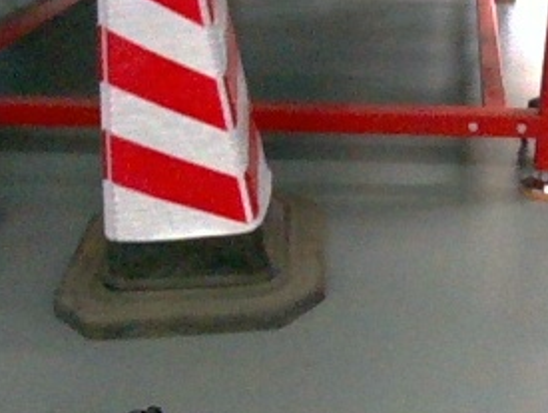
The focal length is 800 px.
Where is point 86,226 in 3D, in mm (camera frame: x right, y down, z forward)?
(-301, 36, 1384)

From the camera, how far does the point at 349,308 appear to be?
111.4 centimetres

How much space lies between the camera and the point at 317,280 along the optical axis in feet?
3.723

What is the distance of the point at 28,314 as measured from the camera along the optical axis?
1.176 m

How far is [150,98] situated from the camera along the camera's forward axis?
105.1cm

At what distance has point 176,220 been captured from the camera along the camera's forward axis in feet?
3.621

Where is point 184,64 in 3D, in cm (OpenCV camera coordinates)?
(-10.7, -17.4, 103.6)

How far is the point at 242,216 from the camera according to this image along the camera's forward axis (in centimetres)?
110.2

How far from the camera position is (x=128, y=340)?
110.1cm

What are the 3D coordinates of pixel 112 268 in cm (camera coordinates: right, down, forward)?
(-21.5, 8.6, 114.1)

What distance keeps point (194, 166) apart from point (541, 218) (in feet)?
1.921

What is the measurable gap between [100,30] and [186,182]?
211 mm

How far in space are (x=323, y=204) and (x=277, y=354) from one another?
0.404 m

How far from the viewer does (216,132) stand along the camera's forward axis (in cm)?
106.5

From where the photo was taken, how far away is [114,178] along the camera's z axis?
109.0 centimetres
